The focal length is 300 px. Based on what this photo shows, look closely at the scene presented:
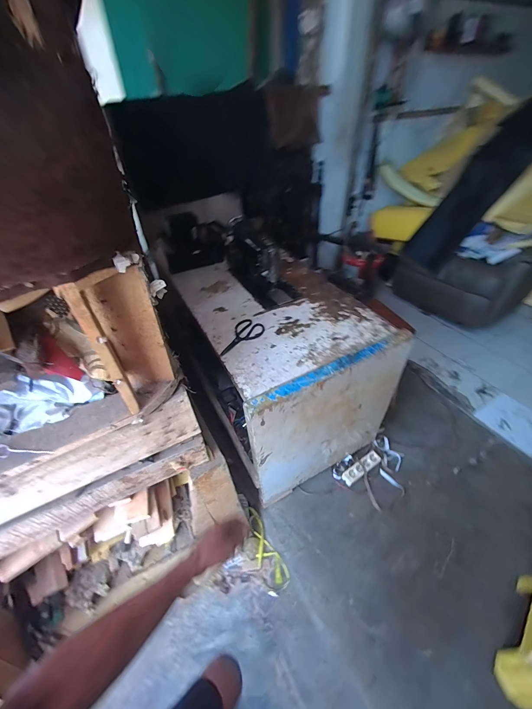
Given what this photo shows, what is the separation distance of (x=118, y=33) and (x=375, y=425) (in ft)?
7.352

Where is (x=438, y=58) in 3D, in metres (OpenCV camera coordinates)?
(0.991, -1.699, 1.697)

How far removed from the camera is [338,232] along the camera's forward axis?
6.410 ft

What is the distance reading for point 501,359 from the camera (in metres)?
1.888

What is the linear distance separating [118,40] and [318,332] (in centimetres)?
179.6

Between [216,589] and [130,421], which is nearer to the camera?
[130,421]

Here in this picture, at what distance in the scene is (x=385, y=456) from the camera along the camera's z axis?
4.599 ft

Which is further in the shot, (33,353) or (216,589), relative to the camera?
(216,589)

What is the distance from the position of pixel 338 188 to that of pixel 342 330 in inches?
51.97

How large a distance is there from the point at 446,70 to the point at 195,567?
270.2 centimetres

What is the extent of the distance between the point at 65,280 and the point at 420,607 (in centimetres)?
138.8

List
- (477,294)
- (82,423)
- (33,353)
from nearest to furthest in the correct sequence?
(33,353), (82,423), (477,294)

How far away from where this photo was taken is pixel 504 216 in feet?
5.443

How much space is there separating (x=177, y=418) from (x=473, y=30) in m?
2.561

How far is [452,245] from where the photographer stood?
187.1cm

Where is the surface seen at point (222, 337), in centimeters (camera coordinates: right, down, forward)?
(-14.9, -5.7, 100.9)

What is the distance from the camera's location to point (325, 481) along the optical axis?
1.315 metres

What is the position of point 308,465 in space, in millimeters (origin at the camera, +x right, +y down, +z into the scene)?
(175, 456, 1214)

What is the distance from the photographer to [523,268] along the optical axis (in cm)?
167.1

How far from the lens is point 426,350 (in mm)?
1881

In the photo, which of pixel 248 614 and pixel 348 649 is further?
pixel 248 614

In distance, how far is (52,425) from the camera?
1.914 feet

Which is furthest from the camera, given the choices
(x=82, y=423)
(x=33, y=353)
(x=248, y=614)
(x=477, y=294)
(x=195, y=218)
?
(x=477, y=294)
